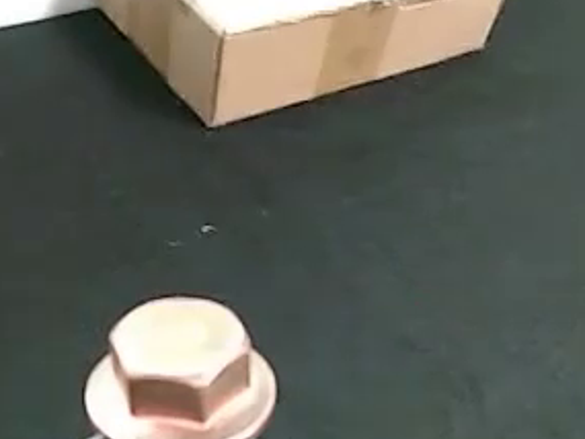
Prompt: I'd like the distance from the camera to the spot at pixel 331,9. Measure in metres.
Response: 0.444 metres from the camera.

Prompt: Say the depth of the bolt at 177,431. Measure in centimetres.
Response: Somewhere near 10.9 centimetres.

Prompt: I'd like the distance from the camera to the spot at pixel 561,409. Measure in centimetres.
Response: It's about 35.4 centimetres away.

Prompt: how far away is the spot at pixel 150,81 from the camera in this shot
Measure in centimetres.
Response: Close to 46.9 centimetres.

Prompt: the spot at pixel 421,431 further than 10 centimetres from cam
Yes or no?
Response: yes

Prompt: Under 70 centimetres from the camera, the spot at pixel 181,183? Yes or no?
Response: yes

